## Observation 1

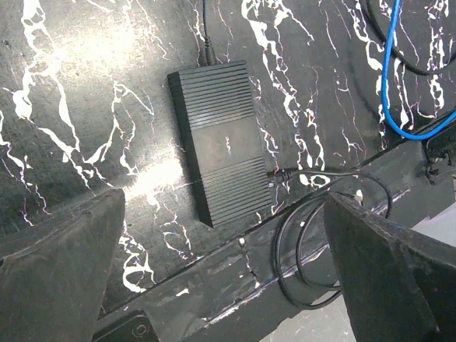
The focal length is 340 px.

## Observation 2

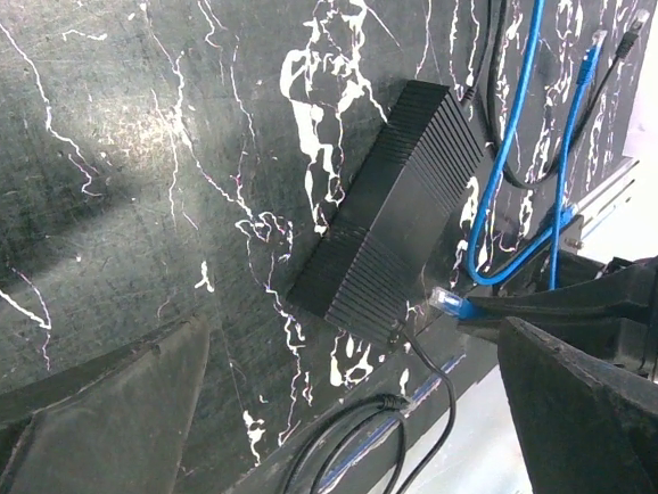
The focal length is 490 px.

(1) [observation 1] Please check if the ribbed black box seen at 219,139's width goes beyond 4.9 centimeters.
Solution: yes
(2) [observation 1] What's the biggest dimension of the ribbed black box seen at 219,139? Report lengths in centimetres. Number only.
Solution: 13.9
